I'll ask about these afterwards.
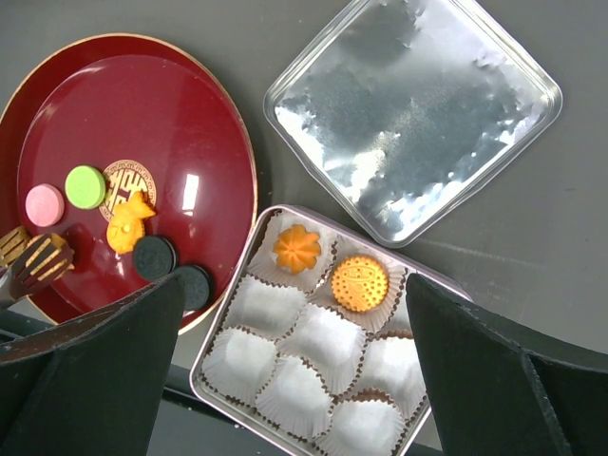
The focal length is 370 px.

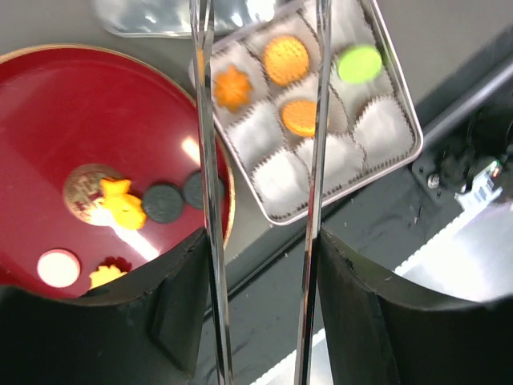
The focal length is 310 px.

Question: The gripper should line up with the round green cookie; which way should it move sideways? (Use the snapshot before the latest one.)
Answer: left

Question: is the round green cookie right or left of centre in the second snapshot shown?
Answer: right

